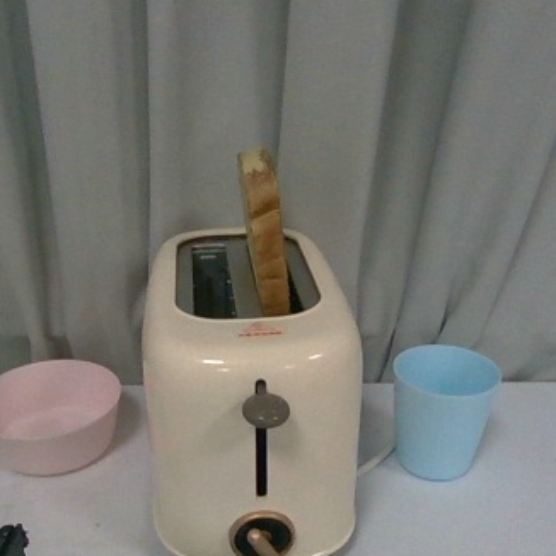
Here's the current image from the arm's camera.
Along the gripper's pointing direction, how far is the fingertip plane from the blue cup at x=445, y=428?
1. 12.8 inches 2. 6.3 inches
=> 1. 12.8 inches
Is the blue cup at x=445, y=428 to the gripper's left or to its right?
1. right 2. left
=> 1. right
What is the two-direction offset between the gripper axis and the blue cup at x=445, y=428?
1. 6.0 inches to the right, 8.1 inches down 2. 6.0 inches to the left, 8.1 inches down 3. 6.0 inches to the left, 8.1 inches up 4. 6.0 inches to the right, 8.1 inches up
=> 1. 6.0 inches to the right, 8.1 inches down
